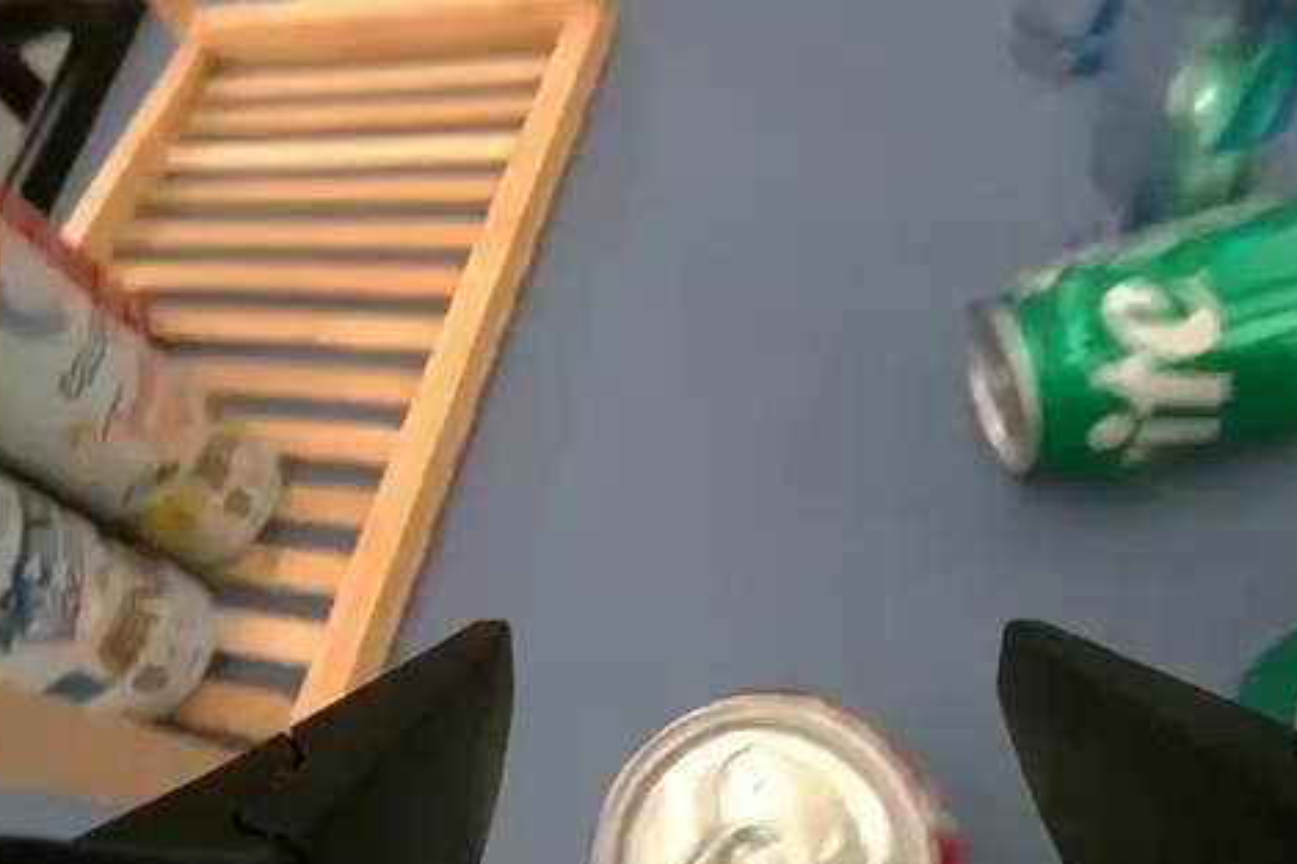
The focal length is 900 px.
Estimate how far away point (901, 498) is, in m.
0.300
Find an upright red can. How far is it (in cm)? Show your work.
Position in the image: (782, 846)
Opposite edges: (594, 843), (958, 843)
Apparent size = 958 - 594 = 364 px
True size ≈ 5.9 cm
Depth = focal length × true size / apparent size = 900 × 5.9 / 364 = 14.6 cm
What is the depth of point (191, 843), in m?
0.057
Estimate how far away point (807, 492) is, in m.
0.308
